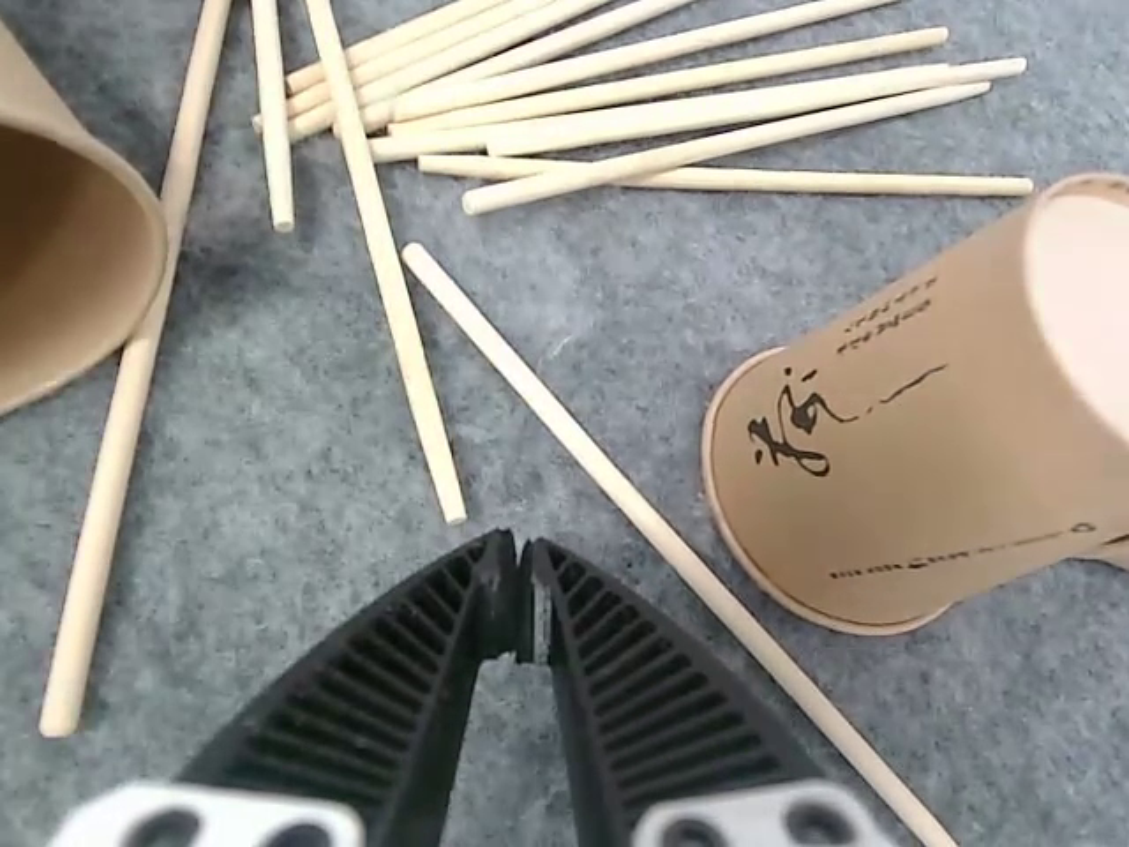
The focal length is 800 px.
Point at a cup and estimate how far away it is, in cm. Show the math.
Position in the image: (934, 442)
Endpoints: (886, 290), (1043, 566)
Apparent size = sqrt((1043 - 886)**2 + (566 - 290)**2) = 318 px
Physical size ~ 5.2 cm
Depth = focal length * physical size / apparent size = 800 * 5.2 / 318 = 13.1 cm
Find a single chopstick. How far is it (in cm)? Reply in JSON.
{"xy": [583, 442], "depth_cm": 17.6}
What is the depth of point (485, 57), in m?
0.200
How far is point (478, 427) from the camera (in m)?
0.176
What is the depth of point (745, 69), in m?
0.213
